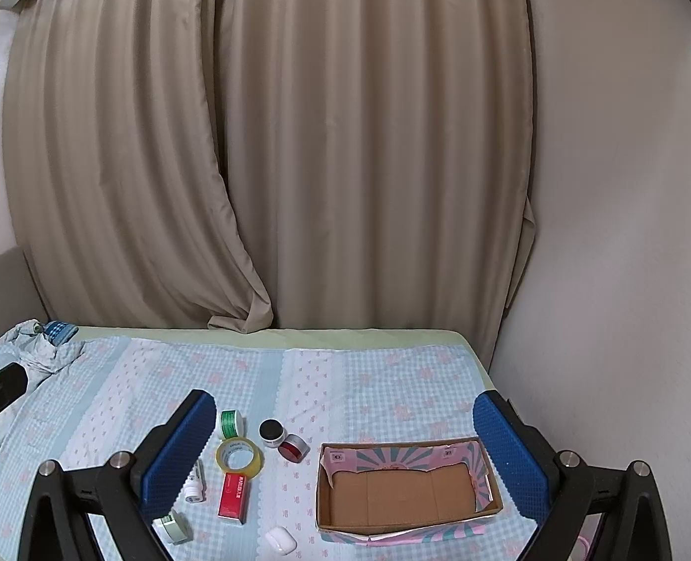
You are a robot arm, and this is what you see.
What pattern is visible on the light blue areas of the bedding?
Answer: A checked pattern
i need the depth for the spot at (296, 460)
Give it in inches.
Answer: 20.8 inches
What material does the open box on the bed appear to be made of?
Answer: Cardboard
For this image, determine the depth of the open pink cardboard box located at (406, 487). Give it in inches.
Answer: 18.6 inches
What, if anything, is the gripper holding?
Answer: Nothing
